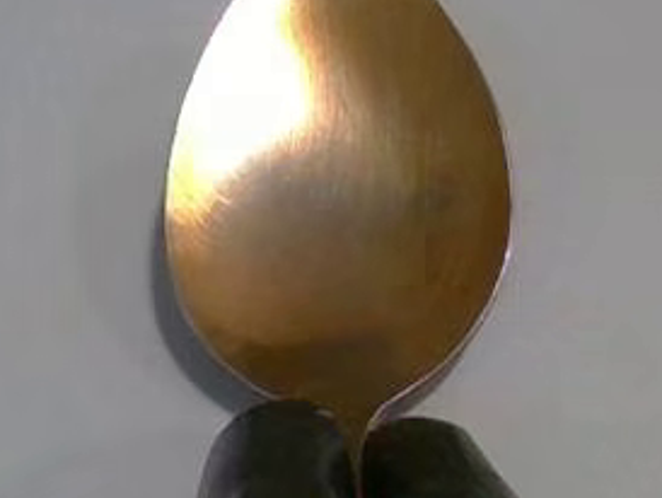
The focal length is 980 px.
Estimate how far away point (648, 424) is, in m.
0.11
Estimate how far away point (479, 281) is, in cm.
11.3
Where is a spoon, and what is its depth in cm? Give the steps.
Location: (337, 201)
Edges: (214, 350), (454, 29)
Apparent size = sqrt((454 - 214)**2 + (350 - 29)**2) = 401 px
True size ~ 4.8 cm
Distance from the camera = focal length * true size / apparent size = 980 * 4.8 / 401 = 11.7 cm
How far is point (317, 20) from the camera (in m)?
0.11
